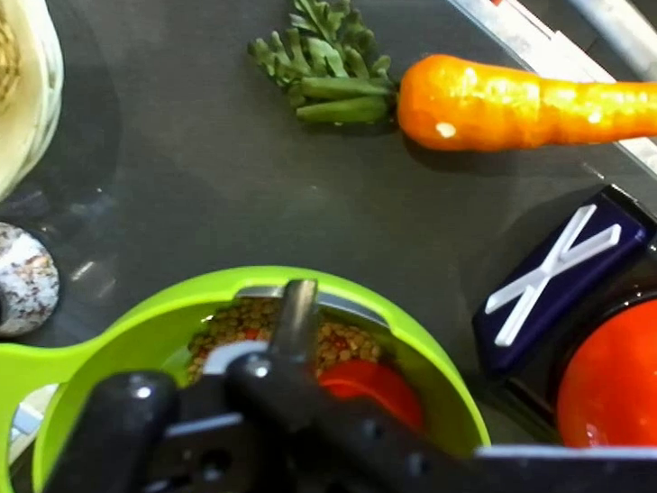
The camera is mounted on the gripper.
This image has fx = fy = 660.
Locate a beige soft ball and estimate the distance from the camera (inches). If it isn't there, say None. None
Checking: how far is the spot at (350, 388) from my camera right now, in inches? Just the number. 12.2
Any green bowl in view? yes
Please compute the straight-line distance between the spot at (267, 226) and the spot at (335, 206). [inches] Just the number. 1.4
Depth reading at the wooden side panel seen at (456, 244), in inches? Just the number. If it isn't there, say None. None
